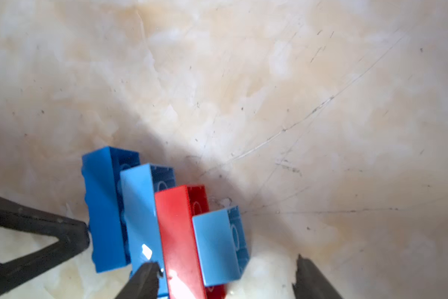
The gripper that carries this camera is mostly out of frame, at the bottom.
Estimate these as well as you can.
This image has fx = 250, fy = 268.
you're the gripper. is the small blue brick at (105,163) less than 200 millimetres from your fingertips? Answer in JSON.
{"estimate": true}
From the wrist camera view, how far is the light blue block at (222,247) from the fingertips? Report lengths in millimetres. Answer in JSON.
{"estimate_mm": 30}
